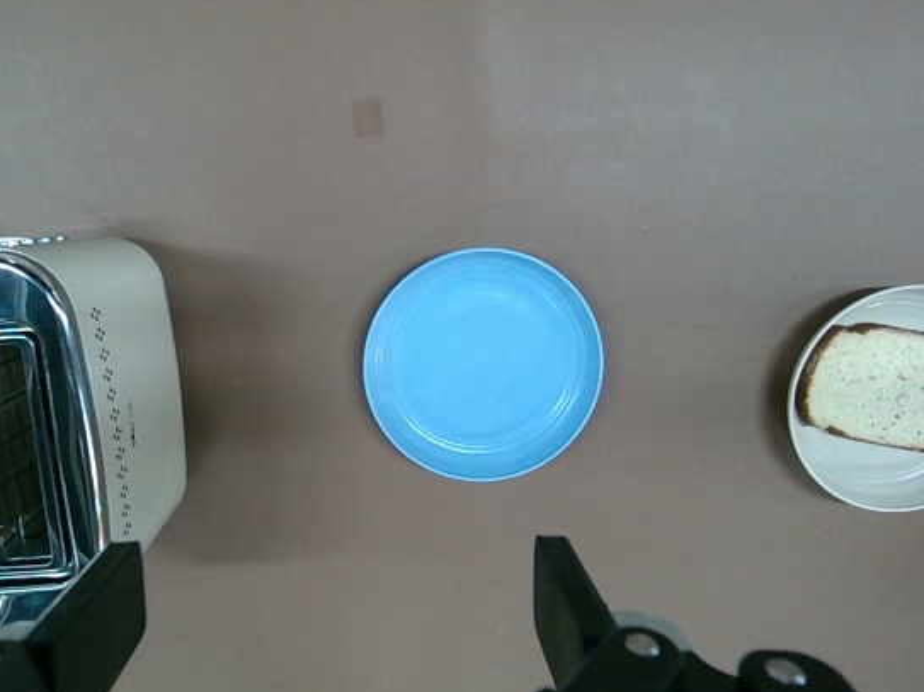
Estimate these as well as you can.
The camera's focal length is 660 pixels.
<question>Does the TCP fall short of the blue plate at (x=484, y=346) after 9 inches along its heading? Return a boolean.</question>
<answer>true</answer>
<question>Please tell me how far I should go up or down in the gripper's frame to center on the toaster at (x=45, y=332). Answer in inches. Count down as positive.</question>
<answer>-1</answer>
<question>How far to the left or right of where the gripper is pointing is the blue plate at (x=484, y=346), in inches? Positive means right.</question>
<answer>+4</answer>
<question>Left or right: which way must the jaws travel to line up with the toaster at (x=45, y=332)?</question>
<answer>left</answer>
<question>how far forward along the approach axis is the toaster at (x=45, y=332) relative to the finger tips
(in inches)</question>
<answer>9</answer>
